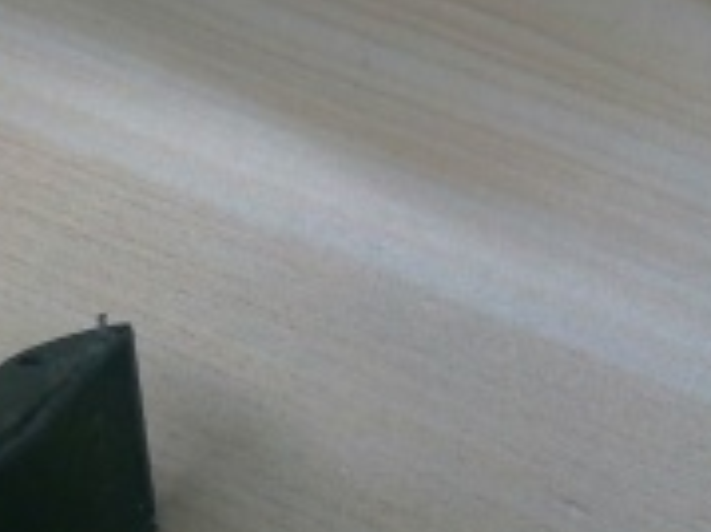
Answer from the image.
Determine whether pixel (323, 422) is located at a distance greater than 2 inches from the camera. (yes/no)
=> Yes
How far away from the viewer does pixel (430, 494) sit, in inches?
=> About 3.9 inches
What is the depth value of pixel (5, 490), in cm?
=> About 6.5 centimeters
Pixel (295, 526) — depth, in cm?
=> About 9.8 centimeters
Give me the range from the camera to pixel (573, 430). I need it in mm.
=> About 100 millimeters
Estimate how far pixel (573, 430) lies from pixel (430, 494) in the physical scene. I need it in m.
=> About 0.019 meters
